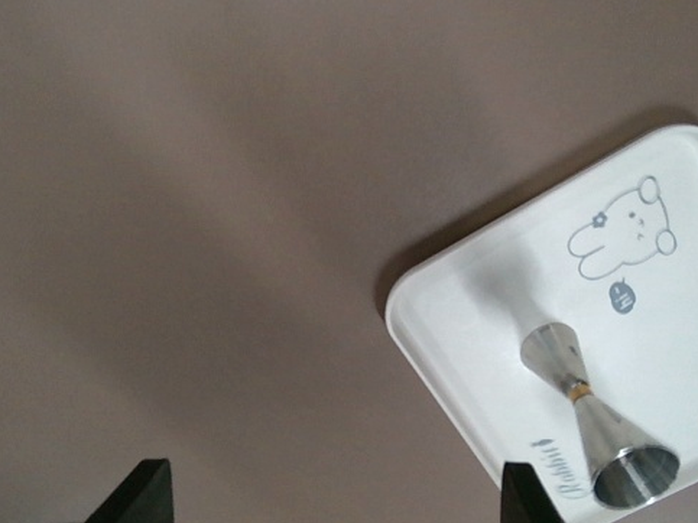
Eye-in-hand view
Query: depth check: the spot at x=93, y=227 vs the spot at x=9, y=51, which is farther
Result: Measured from the camera, the farther of the spot at x=93, y=227 and the spot at x=9, y=51 is the spot at x=93, y=227.
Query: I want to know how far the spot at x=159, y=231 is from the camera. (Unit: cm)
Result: The depth of the spot at x=159, y=231 is 32.0 centimetres.
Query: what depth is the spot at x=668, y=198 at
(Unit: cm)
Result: The spot at x=668, y=198 sits 33.5 centimetres from the camera.
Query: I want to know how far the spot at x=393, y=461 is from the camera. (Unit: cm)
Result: The distance from the camera to the spot at x=393, y=461 is 41.8 centimetres.
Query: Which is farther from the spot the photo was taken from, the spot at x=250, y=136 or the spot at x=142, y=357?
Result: From the camera's viewpoint, the farther of the spot at x=250, y=136 and the spot at x=142, y=357 is the spot at x=142, y=357.
